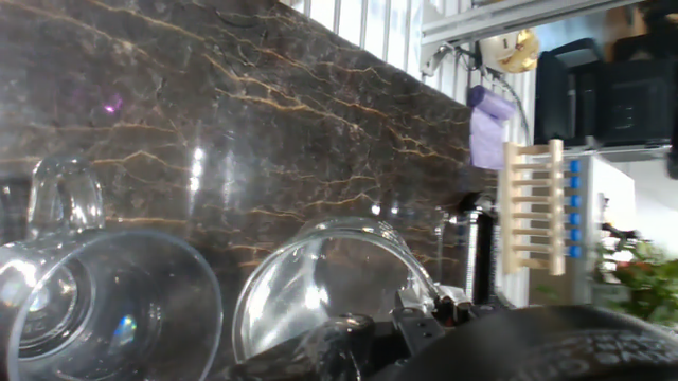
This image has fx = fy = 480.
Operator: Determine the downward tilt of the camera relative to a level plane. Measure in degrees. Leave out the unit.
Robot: 41
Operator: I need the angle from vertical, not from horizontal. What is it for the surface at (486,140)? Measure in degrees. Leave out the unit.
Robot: 88
